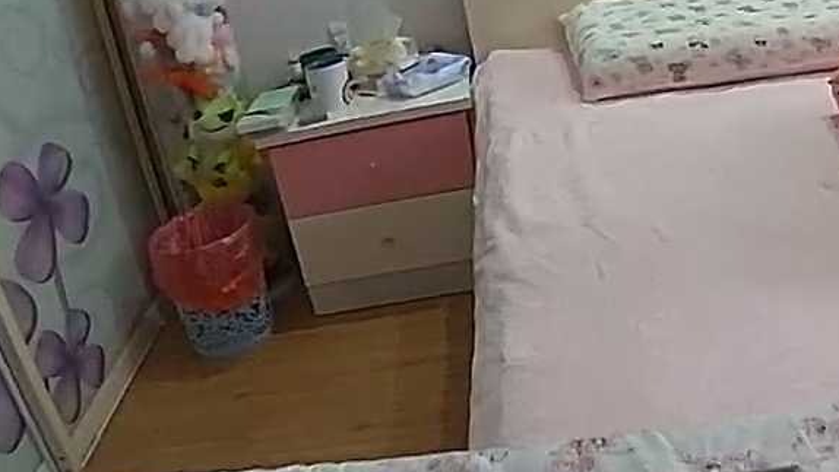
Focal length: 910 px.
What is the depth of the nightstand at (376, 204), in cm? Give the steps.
True span ≈ 46.3 cm
Endpoints: (359, 100), (392, 302)
Span in pixels = sqrt((392 - 359)^2 + (302 - 100)^2) = 205 px
Distance = focal length * true span / span in pixels = 910 * 46.3 / 205 = 205.5 cm
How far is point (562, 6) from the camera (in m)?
1.997
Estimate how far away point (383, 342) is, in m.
1.922
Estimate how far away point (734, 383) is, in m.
0.879
